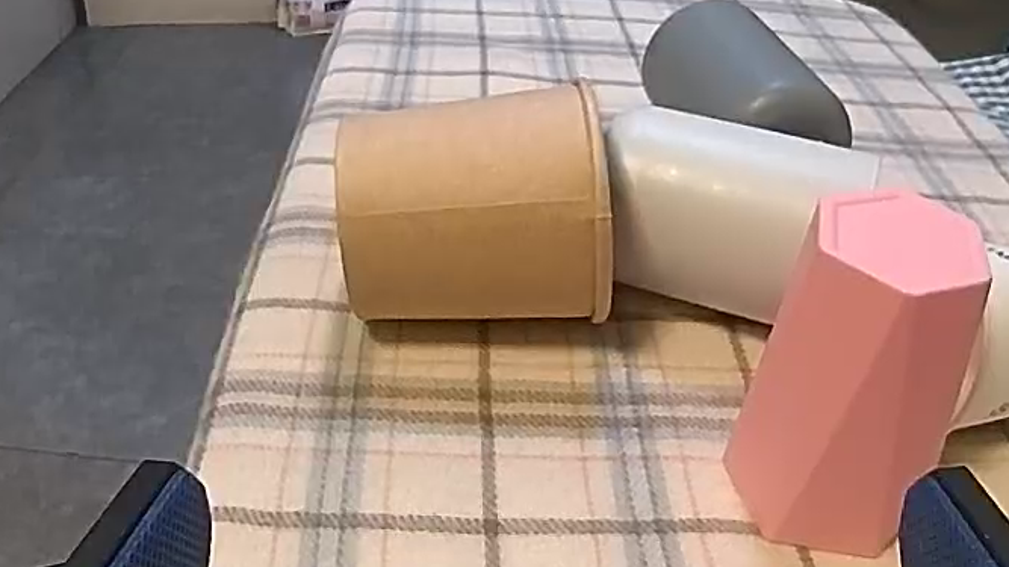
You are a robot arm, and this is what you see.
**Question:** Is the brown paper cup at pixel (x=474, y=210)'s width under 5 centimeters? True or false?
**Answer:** False

